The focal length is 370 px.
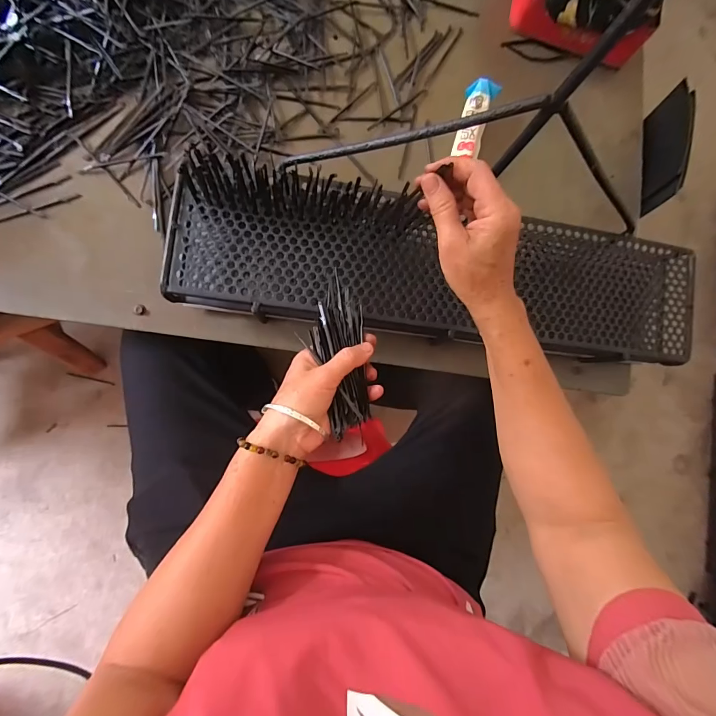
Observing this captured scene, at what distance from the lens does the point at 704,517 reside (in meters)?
1.19

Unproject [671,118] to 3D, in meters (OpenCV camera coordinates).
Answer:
(0.438, -0.335, 0.509)

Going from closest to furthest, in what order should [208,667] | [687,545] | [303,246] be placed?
[208,667]
[303,246]
[687,545]

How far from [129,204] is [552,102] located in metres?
0.45

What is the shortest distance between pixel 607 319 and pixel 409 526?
386 mm

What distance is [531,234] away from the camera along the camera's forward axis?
1.388 feet

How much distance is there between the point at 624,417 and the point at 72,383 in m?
1.58

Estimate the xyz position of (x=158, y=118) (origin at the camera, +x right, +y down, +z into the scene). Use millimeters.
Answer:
(-239, -287, 442)

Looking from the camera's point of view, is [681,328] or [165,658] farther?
[681,328]

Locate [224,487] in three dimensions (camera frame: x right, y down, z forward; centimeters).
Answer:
(-11.1, 10.8, 31.1)

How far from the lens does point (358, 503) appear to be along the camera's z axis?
55.3cm

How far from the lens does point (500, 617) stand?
99.6 cm

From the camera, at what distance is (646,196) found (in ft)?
1.76

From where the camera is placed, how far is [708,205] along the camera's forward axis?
123.2 centimetres

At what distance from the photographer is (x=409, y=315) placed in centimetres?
40.1

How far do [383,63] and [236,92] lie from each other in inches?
7.87

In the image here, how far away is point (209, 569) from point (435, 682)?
0.583 ft

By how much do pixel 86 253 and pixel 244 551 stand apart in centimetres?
38.6

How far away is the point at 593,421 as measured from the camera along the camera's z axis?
46.84 inches

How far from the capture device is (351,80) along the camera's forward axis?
0.49 metres

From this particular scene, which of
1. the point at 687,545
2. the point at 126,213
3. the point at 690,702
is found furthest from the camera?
the point at 687,545

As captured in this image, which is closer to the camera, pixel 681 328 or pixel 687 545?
pixel 681 328
